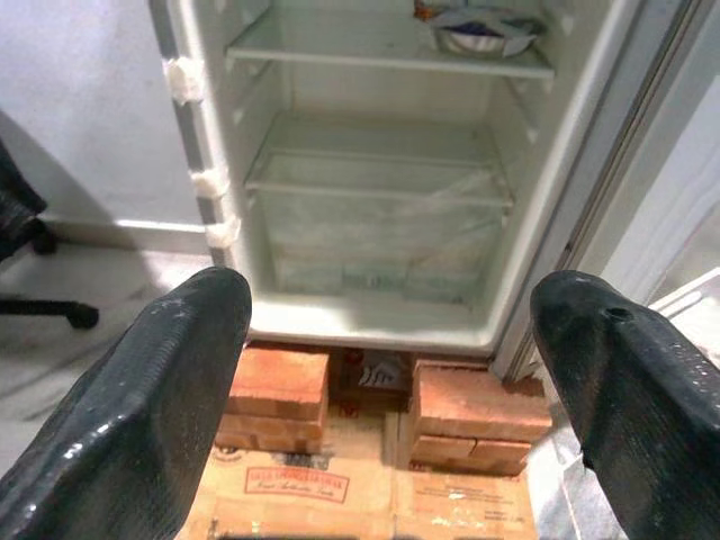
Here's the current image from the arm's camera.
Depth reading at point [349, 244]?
Its depth is about 0.712m.
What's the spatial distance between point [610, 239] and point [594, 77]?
roughly 0.177m
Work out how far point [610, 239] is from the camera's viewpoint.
About 0.506m from the camera.
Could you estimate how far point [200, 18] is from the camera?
0.445m or so.
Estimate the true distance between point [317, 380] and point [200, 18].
0.520m
